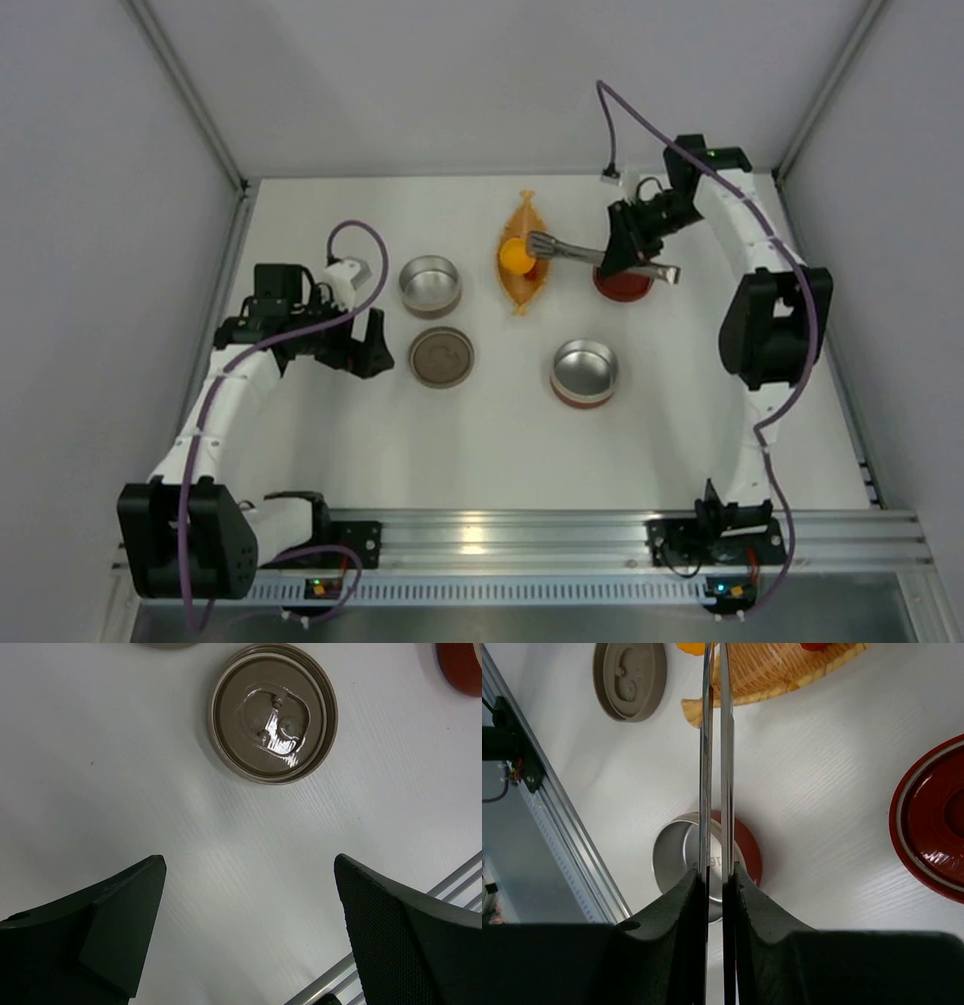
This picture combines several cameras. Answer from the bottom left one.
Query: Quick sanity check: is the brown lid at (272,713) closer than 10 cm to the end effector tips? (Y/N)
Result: N.
